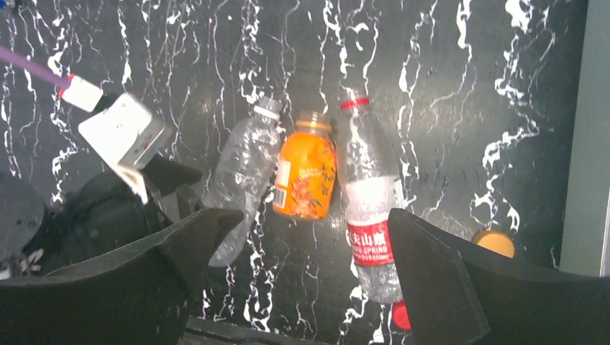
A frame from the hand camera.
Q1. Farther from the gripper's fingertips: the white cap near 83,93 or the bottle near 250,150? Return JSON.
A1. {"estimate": "bottle"}

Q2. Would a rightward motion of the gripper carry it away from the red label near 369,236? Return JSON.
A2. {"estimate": false}

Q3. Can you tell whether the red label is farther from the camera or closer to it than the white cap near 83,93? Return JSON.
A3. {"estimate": "farther"}

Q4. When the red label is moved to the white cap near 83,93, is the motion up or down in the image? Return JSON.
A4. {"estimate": "up"}

